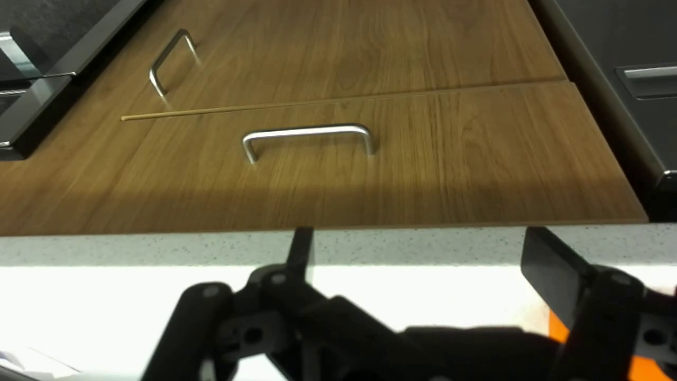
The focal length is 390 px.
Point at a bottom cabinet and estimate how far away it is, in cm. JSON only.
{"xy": [396, 47], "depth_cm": 42.9}
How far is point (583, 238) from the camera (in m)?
0.21
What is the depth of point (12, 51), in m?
0.50
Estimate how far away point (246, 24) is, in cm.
53.7
